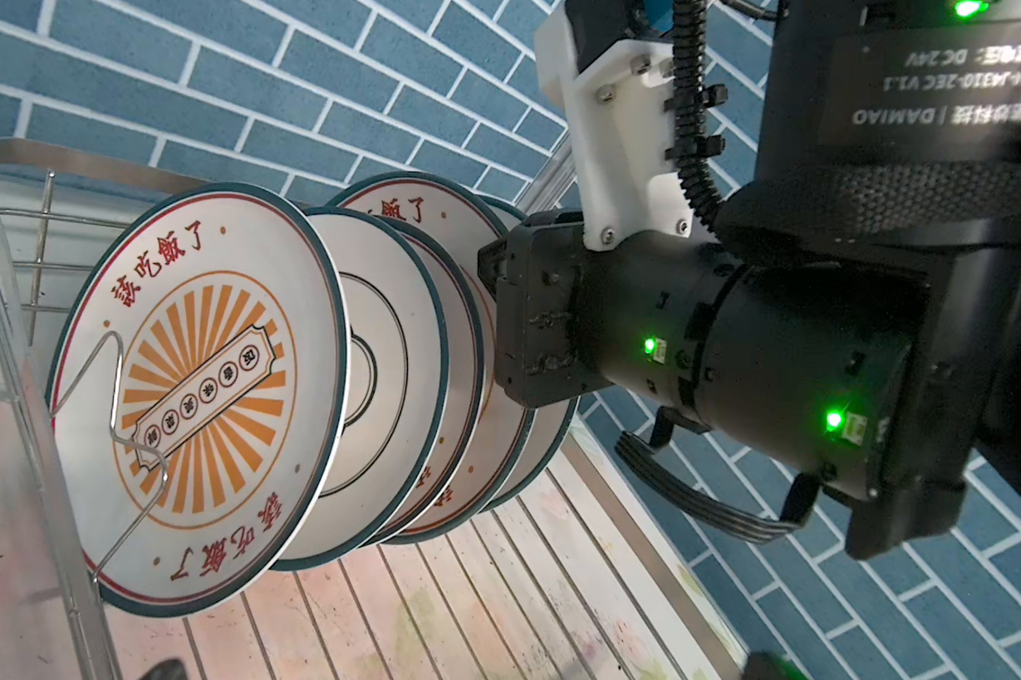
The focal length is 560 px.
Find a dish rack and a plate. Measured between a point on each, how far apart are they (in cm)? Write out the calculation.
Dish rack: at (470, 668), depth ≈ 36.4 cm
Plate: at (215, 287), depth ≈ 27.1 cm
Gap in the image plane ≈ 25.3 cm
Depth gap = 36.4 − 27.1 = 9.3 cm
Straight-line distance = √(gap in the image plane² + depth gap²) = √(25.3² + 9.3²) = 27.0 cm
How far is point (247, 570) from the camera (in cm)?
22.0
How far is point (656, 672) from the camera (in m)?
0.473
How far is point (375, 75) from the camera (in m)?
0.528
